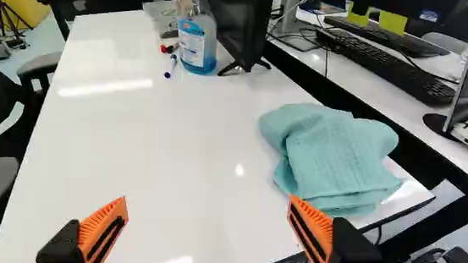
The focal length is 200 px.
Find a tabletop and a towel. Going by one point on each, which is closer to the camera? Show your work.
Tabletop: at (154, 138), depth ≈ 37.5 cm
Towel: at (336, 154), depth ≈ 28.6 cm
Comparison: 28.6 < 37.5
Closer to the camera: towel
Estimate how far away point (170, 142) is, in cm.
36.7
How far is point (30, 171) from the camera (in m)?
0.324
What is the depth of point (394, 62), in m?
0.541
